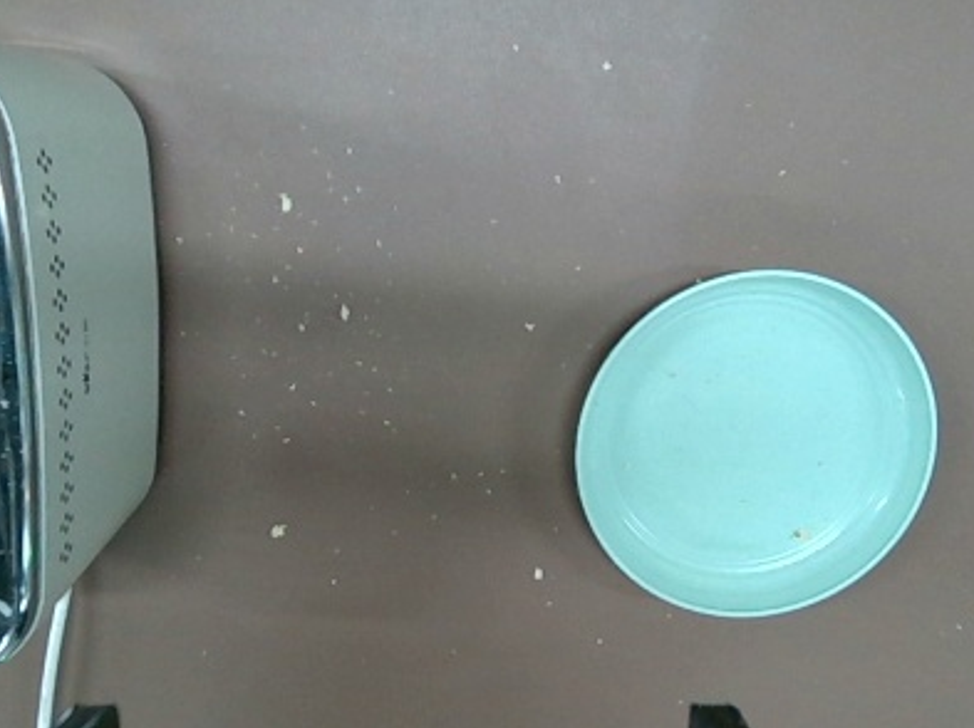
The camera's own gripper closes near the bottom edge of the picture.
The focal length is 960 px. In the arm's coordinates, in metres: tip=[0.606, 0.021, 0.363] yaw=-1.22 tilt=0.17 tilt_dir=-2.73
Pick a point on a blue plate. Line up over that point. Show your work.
Blue plate: pixel (754, 437)
Going straight down, the gripper lands at: (441, 304)
Gap right in the image ≈ 0.173 m
Gap up in the image ≈ -0.079 m
Image right, in the arm's axes = (cos(yaw), sin(yaw)) = (cos(-1.22), sin(-1.22)) = (0.344, -0.939)
Image up, in the arm's axes = (-sin(yaw), cos(yaw)) = (0.939, 0.344)
Move = gap right * image right + gap up * image up = 0.173 * (0.344, -0.939) + (-0.079) * (0.939, 0.344) = (-0.015, -0.190) m
Target = tip + move = (0.606, 0.021) + (-0.015, -0.190) = (0.591, -0.169) m
Distance to move = sqrt((-0.015)^2 + (-0.190)^2) = 0.191 m
Already lined up (within 0.02 m)? 0.191 >= 0.02, so no
